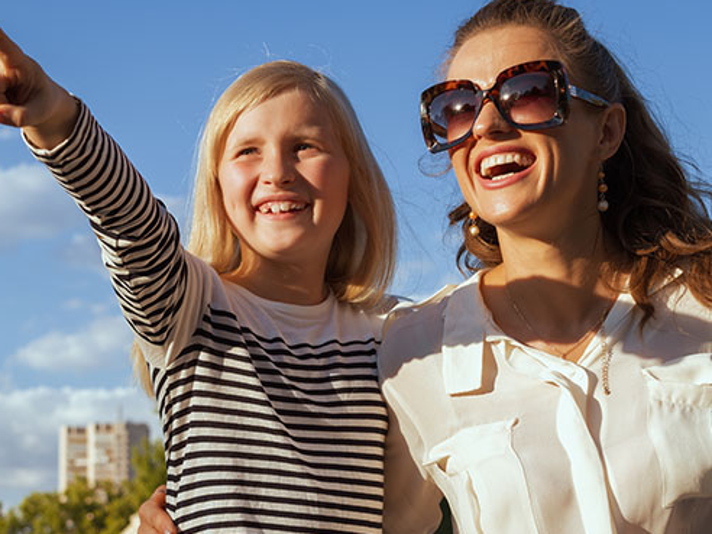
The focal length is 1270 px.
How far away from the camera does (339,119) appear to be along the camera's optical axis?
3747 millimetres

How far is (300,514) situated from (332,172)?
984 mm

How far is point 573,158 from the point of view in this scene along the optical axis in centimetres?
326

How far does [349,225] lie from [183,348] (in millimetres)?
851

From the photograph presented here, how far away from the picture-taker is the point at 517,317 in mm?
3323

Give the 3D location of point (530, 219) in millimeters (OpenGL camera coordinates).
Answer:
(438, 120, -3205)

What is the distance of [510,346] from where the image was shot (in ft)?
10.3

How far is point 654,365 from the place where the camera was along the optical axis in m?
3.02

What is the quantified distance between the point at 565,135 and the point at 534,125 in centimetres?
12

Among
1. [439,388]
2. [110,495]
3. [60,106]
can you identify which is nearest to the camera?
[60,106]

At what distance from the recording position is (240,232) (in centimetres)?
361

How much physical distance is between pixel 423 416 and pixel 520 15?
3.61 feet

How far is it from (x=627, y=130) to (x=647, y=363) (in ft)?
2.61

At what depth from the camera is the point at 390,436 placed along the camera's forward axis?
3.50m

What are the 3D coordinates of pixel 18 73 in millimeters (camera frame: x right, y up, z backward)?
(-699, 401, -2587)

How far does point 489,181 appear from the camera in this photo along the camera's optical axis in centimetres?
323

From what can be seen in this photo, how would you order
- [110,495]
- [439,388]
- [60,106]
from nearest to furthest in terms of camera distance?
[60,106]
[439,388]
[110,495]

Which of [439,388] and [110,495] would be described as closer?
[439,388]

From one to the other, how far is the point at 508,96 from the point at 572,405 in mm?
804

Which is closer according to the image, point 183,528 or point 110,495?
point 183,528

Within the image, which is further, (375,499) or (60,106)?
(375,499)

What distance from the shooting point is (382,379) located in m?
3.43

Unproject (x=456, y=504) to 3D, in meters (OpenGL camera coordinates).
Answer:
(0.25, -0.59, -3.14)
